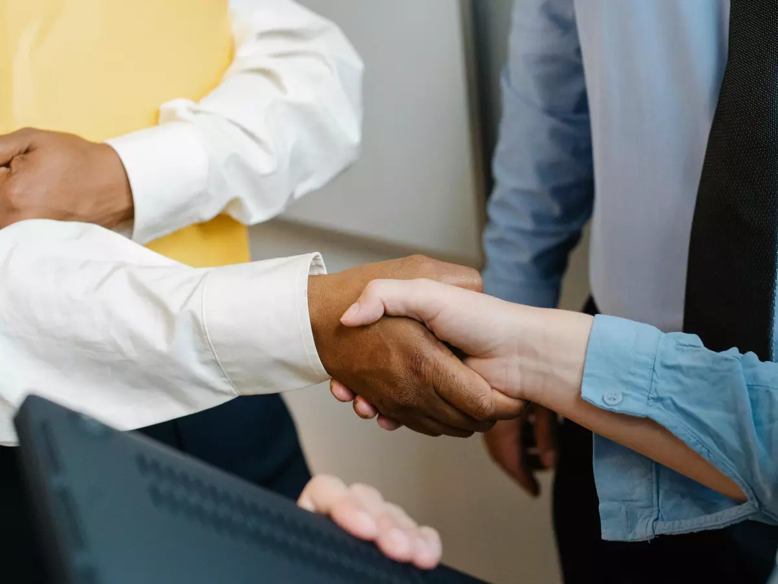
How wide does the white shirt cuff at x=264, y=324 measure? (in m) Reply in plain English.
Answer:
Close to 0.085 meters.
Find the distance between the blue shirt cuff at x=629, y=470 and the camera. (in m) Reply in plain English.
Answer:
It's roughly 0.697 meters from the lens.
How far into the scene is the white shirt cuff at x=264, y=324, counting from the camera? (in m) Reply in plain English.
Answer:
0.683 meters.
